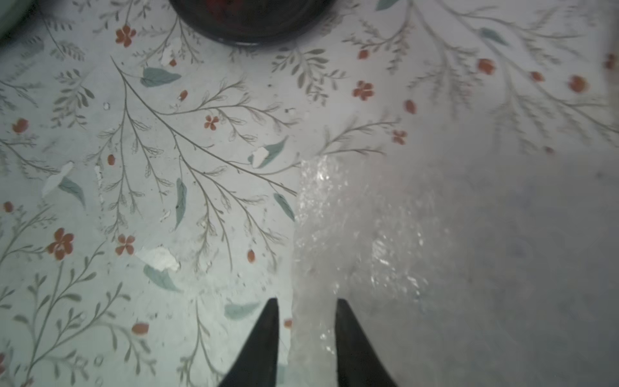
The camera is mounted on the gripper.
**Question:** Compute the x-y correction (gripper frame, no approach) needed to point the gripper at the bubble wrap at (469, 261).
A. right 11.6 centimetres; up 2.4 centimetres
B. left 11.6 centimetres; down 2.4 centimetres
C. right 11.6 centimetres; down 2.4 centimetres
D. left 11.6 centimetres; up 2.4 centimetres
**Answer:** C

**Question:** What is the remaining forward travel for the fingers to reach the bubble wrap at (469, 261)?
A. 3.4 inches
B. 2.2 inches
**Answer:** B

